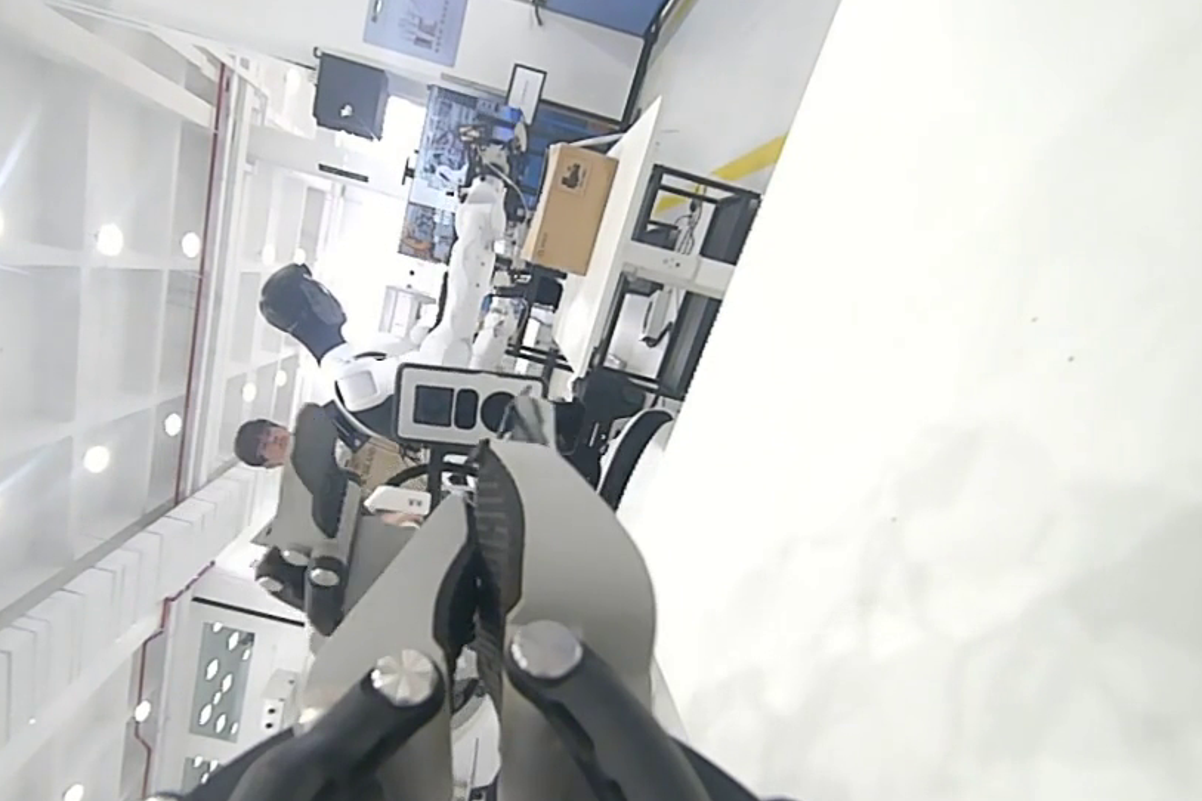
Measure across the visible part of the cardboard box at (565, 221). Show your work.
True size ≈ 29.6 cm
Edge pixels: (553, 266), (586, 150)
Size in the image = sqrt((586 - 553)^2 + (266 - 150)^2) = 121 px
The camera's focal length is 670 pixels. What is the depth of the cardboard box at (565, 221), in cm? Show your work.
Depth = focal length * true size / size in the image = 670 * 29.6 / 121 = 163.9 cm
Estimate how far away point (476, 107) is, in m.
4.244
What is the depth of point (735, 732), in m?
0.408
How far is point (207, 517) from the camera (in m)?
5.511
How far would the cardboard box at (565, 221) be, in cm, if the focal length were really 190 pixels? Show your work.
Depth = focal length * true size / size in the image = 190 * 29.6 / 121 = 46.5 cm
